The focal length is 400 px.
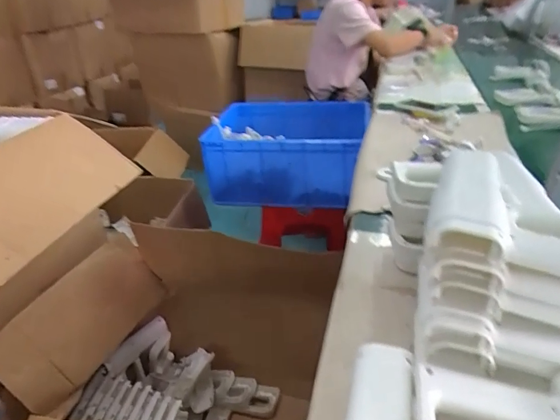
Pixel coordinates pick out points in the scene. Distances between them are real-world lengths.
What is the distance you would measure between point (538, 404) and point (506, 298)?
0.093 m

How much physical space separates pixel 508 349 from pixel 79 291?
0.874 meters

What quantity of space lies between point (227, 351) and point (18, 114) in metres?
0.884

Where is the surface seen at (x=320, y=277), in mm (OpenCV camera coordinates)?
(102, 168, 1005)

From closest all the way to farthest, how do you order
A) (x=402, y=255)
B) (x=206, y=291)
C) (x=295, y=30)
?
1. (x=402, y=255)
2. (x=206, y=291)
3. (x=295, y=30)

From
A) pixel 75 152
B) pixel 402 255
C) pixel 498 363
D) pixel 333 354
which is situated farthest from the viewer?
pixel 75 152

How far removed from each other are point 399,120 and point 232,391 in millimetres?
943

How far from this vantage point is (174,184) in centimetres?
162.4

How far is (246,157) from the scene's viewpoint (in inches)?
48.98

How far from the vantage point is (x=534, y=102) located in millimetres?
1205

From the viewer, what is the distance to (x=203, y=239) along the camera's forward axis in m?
0.989

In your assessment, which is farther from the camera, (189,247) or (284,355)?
(284,355)

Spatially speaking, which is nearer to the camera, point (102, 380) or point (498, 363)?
point (498, 363)

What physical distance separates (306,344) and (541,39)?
6.554 ft

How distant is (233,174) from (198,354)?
0.563 m

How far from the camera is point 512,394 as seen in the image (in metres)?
0.352

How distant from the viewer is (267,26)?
77.48 inches

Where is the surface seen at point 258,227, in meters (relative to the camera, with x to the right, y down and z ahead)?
(-0.080, 0.063, 1.458)

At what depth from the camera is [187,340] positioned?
131.0 centimetres

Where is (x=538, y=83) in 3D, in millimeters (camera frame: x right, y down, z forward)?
(858, -423, 1337)

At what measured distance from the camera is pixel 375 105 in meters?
1.318

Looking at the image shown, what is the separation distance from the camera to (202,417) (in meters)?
1.189

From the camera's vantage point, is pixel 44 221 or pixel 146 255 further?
pixel 146 255
